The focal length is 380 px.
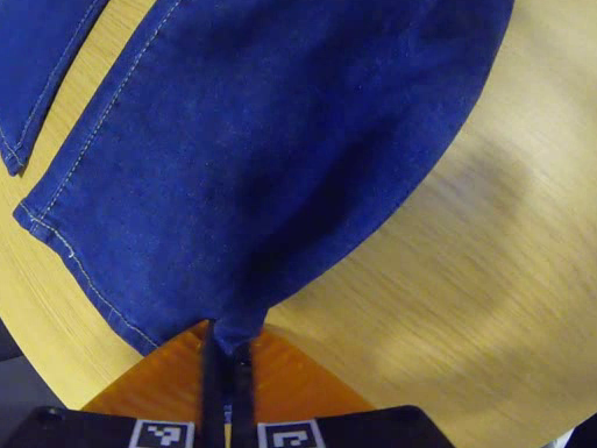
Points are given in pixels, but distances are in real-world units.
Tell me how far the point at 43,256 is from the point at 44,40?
6.93 inches

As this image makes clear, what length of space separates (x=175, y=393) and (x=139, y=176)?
11.4 centimetres

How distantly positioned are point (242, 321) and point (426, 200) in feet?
0.29

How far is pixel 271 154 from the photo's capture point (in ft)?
0.45

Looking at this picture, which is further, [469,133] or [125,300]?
[125,300]

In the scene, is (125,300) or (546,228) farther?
(125,300)

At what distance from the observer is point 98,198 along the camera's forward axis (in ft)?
0.56

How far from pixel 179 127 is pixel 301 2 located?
8.1 cm

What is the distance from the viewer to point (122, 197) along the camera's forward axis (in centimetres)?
16.6

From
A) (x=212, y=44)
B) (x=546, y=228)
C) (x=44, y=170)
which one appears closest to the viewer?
(x=546, y=228)

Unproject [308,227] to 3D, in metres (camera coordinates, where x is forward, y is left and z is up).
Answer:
(0.136, -0.004, -0.002)

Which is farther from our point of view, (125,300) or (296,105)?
(125,300)

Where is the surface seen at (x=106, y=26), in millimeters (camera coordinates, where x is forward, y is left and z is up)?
(173, 114, 134)

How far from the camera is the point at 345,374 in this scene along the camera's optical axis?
0.462 ft

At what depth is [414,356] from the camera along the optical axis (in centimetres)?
13.1

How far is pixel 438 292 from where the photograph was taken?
127 mm

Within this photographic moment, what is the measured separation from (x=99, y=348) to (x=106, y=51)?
0.653 ft

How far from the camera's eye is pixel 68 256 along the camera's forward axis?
7.15 inches

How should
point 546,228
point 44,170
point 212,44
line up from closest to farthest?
point 546,228 → point 212,44 → point 44,170

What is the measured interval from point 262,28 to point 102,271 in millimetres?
155

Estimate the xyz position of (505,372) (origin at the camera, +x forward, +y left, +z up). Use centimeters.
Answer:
(12.0, -8.3, -7.0)

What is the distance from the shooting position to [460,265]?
0.405 ft

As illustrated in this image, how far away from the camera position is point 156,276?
160 millimetres
